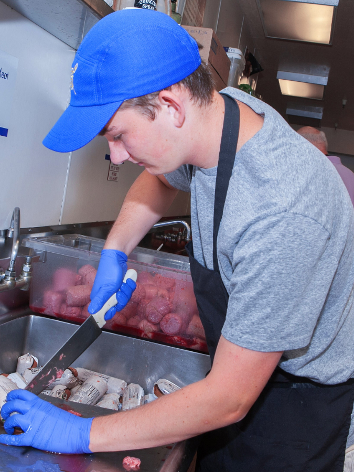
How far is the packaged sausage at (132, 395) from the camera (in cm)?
169.8
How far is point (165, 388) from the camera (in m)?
1.701
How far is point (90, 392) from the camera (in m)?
1.609
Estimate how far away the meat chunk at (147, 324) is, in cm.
183.9
